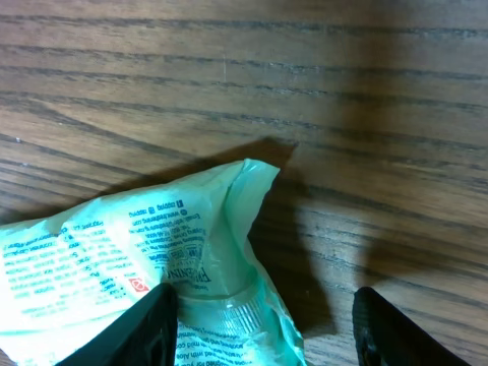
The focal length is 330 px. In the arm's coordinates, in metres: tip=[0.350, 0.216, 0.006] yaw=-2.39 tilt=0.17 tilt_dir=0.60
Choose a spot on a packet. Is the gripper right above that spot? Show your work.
Packet: at (51, 273)
Where the gripper would land: (273, 300)
Offset right in the image ~ -0.072 m
Offset up in the image ~ 0.000 m
Image right, in the arm's axes = (cos(yaw), sin(yaw)) = (cos(-2.39), sin(-2.39)) = (-0.731, -0.683)
Image up, in the arm's axes = (-sin(yaw), cos(yaw)) = (0.683, -0.731)
Move = offset right * image right + offset up * image up = -0.072 * (-0.731, -0.683) + 0.000 * (0.683, -0.731) = (0.053, 0.049) m
Target = tip + move = (0.350, 0.216) + (0.053, 0.049) = (0.403, 0.265) m
Distance to move = sqrt(0.053**2 + 0.049**2) = 0.072 m
Lined up (within 0.02 m)? 0.072 >= 0.02, so no
